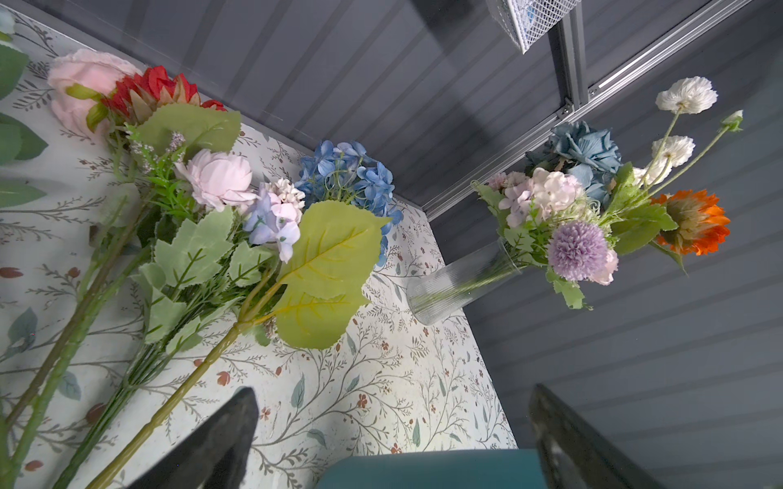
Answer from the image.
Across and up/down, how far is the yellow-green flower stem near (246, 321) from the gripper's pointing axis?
12.0 cm left and 7.0 cm down
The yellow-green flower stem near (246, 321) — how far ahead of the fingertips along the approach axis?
11.9 cm
